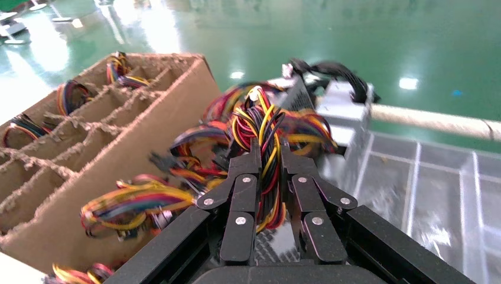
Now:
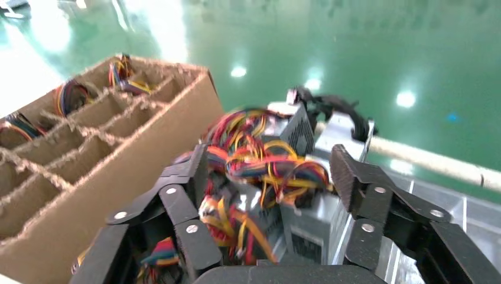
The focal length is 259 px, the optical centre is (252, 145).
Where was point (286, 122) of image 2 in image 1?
[285, 94]
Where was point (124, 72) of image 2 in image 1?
[122, 69]
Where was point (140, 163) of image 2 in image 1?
[144, 147]
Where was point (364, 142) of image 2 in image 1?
[363, 104]
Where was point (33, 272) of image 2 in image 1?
[46, 255]
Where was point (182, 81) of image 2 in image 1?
[179, 70]
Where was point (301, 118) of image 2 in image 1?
[300, 91]
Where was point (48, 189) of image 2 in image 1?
[55, 180]
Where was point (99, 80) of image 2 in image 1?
[98, 79]
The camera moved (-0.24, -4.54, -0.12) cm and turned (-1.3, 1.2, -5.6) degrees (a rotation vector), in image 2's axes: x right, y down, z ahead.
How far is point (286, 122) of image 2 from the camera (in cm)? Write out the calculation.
In image 1: (285, 94)
Lens distortion: small
With the camera's turn undone = (285, 94) rotated by (1.3, -1.2, 5.6) degrees = (285, 91)
Shift in y = 91 - 122 = -31 px
Pixels from centre = 91 - 145 = -54 px
Depth = (focal length * move down - pixels from centre * move ahead) / shift = (259 * (-4.54) - (-54) * (-0.12)) / (-31) = (-1175.86 - 6.48) / (-31) = -1182.34 / (-31) = 38.1 cm
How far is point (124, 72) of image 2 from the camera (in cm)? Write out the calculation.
In image 1: (122, 69)
Lens distortion: small
With the camera's turn undone = (122, 69) rotated by (1.3, -1.2, 5.6) degrees = (123, 49)
Shift in y = 49 - 72 = -23 px
Pixels from centre = 49 - 145 = -96 px
Depth = (focal length * move down - pixels from centre * move ahead) / shift = (259 * (-4.54) - (-96) * (-0.12)) / (-23) = (-1175.86 - 11.52) / (-23) = -1187.38 / (-23) = 51.6 cm
